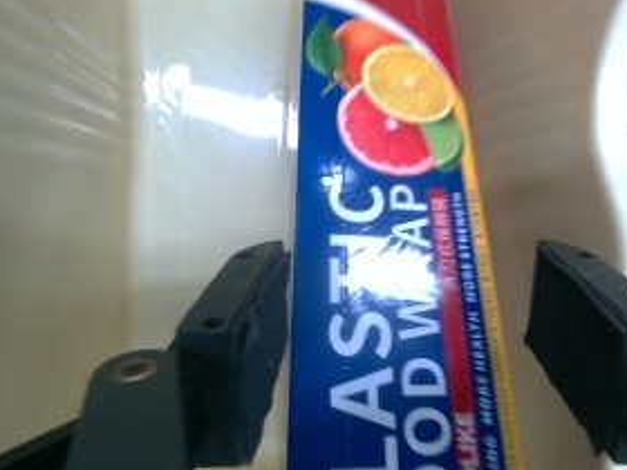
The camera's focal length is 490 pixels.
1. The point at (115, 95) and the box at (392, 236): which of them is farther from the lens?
the point at (115, 95)
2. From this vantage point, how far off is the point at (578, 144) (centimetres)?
12 centimetres
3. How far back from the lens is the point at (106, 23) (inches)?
8 inches
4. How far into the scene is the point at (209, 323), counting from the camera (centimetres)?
7 centimetres
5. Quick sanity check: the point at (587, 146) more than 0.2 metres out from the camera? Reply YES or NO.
NO
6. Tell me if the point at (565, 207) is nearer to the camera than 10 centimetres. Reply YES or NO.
NO
